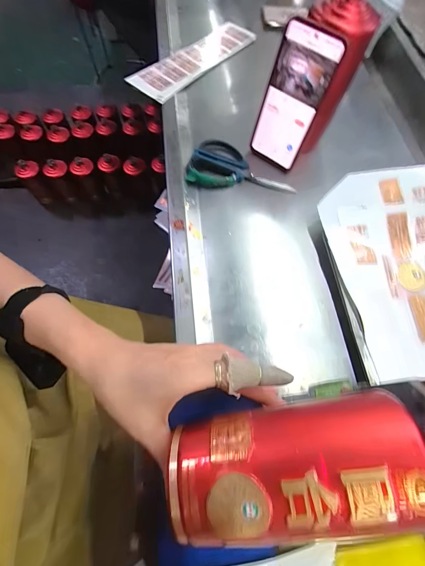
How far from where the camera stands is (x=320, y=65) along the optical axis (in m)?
0.341

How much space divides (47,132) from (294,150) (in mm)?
1049

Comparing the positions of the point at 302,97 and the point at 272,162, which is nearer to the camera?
the point at 302,97

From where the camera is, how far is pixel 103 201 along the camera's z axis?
1103mm

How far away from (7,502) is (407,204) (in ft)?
1.694

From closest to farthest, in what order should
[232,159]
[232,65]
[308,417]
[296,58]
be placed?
1. [308,417]
2. [296,58]
3. [232,159]
4. [232,65]

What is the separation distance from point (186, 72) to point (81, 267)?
71.3 centimetres

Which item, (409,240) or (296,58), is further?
(409,240)

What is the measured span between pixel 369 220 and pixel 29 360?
0.447 metres

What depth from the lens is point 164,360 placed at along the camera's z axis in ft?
0.745

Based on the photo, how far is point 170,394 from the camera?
220 millimetres

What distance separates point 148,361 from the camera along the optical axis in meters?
0.226

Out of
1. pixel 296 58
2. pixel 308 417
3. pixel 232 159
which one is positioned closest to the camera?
pixel 308 417

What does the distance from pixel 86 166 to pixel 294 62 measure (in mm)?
838

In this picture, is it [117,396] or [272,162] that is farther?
[272,162]

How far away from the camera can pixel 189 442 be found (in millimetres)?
212

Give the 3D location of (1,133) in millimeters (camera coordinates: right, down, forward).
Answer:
(-791, -559, 1065)

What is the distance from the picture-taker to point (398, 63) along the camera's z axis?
0.565 metres

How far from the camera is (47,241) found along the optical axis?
3.478 ft

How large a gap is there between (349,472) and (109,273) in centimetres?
95.6

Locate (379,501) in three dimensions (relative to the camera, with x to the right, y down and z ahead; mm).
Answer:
(97, 126, 165)

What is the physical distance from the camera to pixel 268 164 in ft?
1.517

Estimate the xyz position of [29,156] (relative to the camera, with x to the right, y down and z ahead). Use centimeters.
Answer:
(-70.0, -48.5, 108.9)
